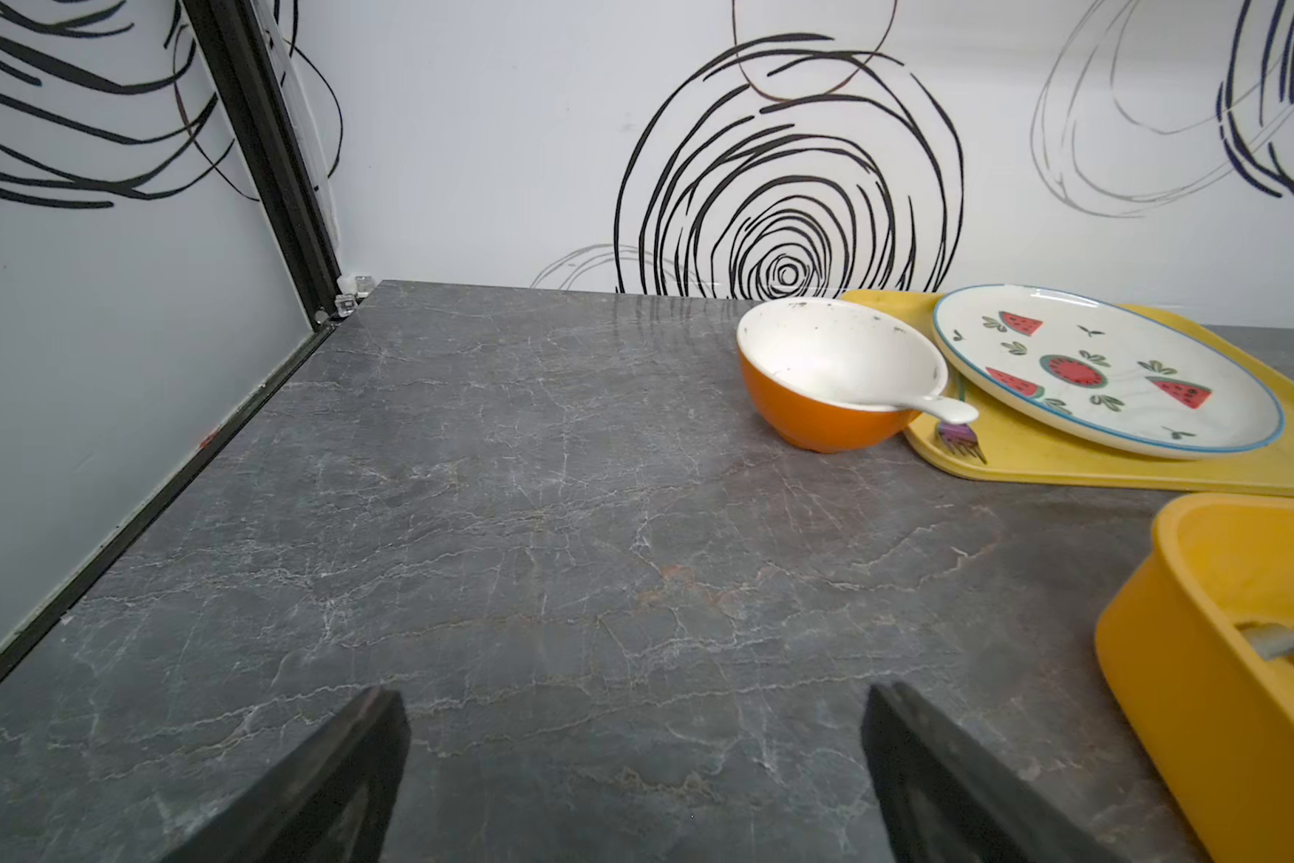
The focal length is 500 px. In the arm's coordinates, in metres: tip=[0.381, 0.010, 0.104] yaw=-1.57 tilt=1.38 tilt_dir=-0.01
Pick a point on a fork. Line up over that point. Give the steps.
Fork: at (959, 439)
Where the gripper would land: below the picture
Gap right in the picture ≈ 0.210 m
Gap up in the picture ≈ 0.194 m
Picture right, in the arm's axes = (cos(yaw), sin(yaw)) = (cos(-1.57), sin(-1.57)) = (0.001, -1.000)
Picture up, in the arm's axes = (-sin(yaw), cos(yaw)) = (1.000, 0.001)
Move = gap right * picture right + gap up * picture up = 0.210 * (0.001, -1.000) + 0.194 * (1.000, 0.001) = (0.194, -0.210) m
Target = tip + move = (0.381, 0.010) + (0.194, -0.210) = (0.575, -0.200) m
Distance to move = sqrt(0.194^2 + (-0.210)^2) = 0.286 m
Lined up already (within 0.02 m)? 0.286 >= 0.02, so no
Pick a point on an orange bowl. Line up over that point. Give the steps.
Orange bowl: at (822, 350)
Where the gripper would land: below the picture
Gap right in the picture ≈ 0.135 m
Gap up in the picture ≈ 0.252 m
Picture right, in the arm's axes = (cos(yaw), sin(yaw)) = (cos(-1.57), sin(-1.57)) = (0.001, -1.000)
Picture up, in the arm's axes = (-sin(yaw), cos(yaw)) = (1.000, 0.001)
Move = gap right * picture right + gap up * picture up = 0.135 * (0.001, -1.000) + 0.252 * (1.000, 0.001) = (0.252, -0.135) m
Target = tip + move = (0.381, 0.010) + (0.252, -0.135) = (0.633, -0.125) m
Distance to move = sqrt(0.252^2 + (-0.135)^2) = 0.286 m
Lined up already (within 0.02 m)? 0.286 >= 0.02, so no
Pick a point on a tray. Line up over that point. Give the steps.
Tray: at (1033, 454)
Where the gripper would land: below the picture
Gap right in the picture ≈ 0.256 m
Gap up in the picture ≈ 0.188 m
Picture right, in the arm's axes = (cos(yaw), sin(yaw)) = (cos(-1.57), sin(-1.57)) = (0.001, -1.000)
Picture up, in the arm's axes = (-sin(yaw), cos(yaw)) = (1.000, 0.001)
Move = gap right * picture right + gap up * picture up = 0.256 * (0.001, -1.000) + 0.188 * (1.000, 0.001) = (0.188, -0.256) m
Target = tip + move = (0.381, 0.010) + (0.188, -0.256) = (0.569, -0.246) m
Distance to move = sqrt(0.188^2 + (-0.256)^2) = 0.318 m
Lined up already (within 0.02 m)? 0.318 >= 0.02, so no
